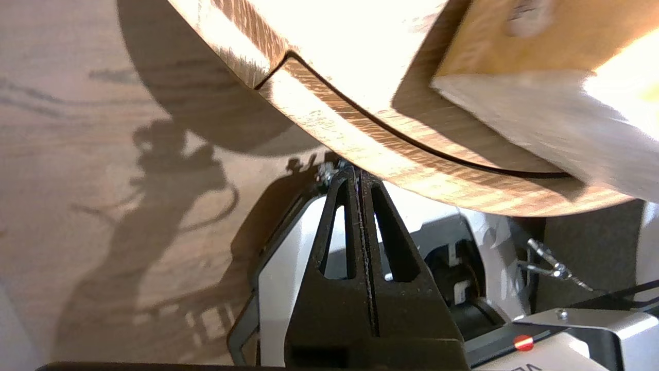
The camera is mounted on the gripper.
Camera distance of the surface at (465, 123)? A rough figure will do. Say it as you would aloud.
Thirteen centimetres

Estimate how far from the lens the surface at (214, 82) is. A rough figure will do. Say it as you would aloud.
Sixty-five centimetres

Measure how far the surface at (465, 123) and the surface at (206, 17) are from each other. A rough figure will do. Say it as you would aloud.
Ten centimetres

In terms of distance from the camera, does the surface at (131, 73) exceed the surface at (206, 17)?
Yes

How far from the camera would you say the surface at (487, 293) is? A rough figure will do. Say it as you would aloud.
Sixty-four centimetres

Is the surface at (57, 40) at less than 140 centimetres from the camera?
Yes

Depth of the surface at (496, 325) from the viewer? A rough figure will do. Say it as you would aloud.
Forty-two centimetres

